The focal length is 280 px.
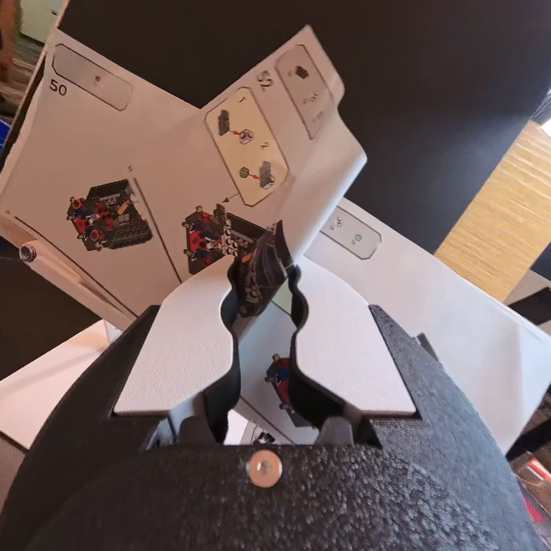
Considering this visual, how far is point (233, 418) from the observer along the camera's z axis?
0.327 metres

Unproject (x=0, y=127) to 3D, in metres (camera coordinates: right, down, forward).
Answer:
(-0.460, -0.248, 0.438)

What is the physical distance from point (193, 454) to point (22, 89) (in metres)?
4.962

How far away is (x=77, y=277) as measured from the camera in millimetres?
175

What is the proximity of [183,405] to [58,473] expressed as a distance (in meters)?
0.024

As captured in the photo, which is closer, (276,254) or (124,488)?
(124,488)

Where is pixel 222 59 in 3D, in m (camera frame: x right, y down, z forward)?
(-0.033, -0.131, 0.165)

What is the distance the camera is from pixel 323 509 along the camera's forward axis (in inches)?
1.78

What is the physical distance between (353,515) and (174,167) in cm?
16.8

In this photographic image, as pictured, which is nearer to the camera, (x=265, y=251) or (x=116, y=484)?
(x=116, y=484)

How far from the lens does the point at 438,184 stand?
16.1 cm

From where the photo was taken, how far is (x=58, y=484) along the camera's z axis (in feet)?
0.161

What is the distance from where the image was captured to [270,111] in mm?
157

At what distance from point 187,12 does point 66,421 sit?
0.221 m

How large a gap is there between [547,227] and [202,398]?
0.202 meters

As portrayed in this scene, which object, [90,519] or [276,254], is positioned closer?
[90,519]

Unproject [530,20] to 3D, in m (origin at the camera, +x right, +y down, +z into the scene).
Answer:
(0.134, -0.135, 0.151)

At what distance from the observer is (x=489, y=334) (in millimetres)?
155

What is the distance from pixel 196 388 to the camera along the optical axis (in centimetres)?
6.7

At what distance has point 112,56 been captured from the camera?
0.560 feet
